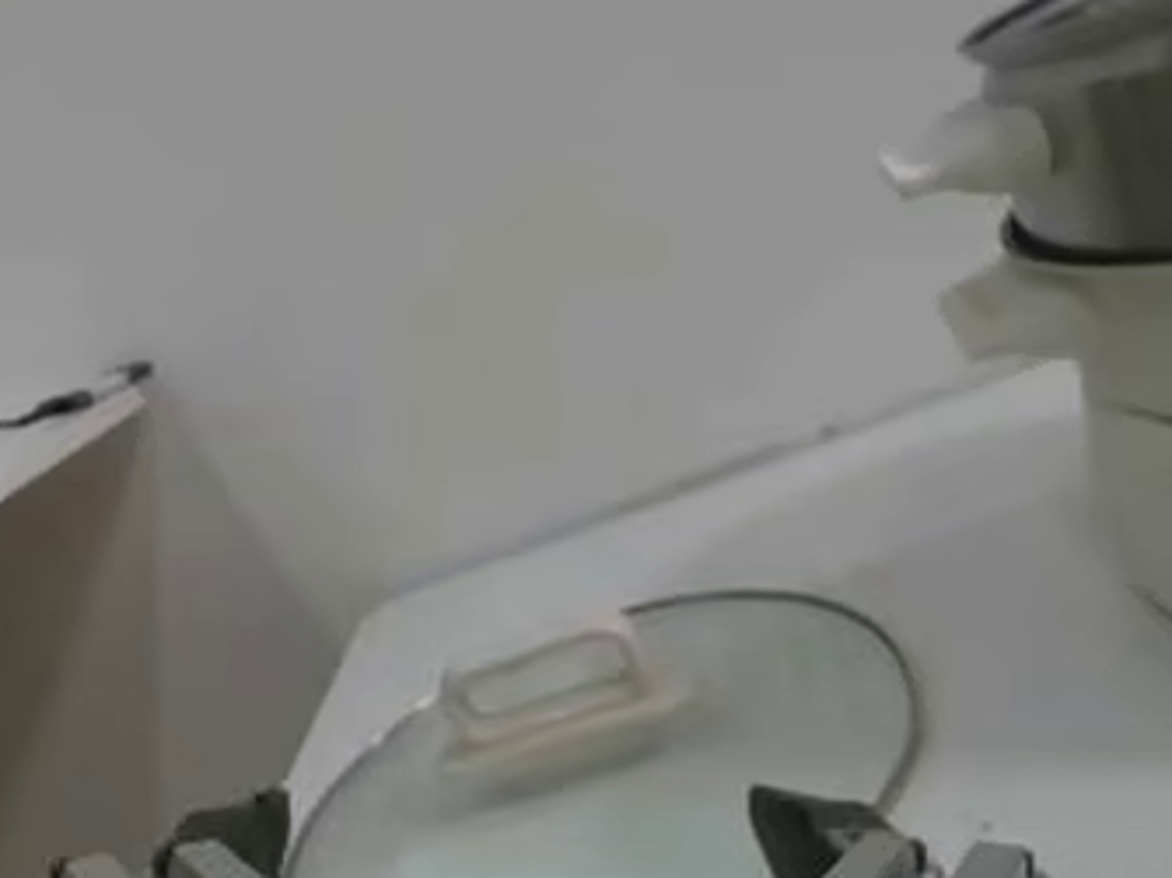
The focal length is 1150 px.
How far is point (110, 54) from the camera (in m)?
0.717
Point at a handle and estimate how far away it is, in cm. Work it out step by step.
Pixel: (1016, 313)
Opposite edges: (1016, 263), (1019, 354)
Size in the image = sqrt((1019 - 1016)^2 + (354 - 263)^2) = 91 px
Actual size ≈ 3.1 cm
Depth = focal length * actual size / size in the image = 1150 * 3.1 / 91 = 39.2 cm
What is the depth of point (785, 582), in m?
0.582
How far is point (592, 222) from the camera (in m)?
0.715
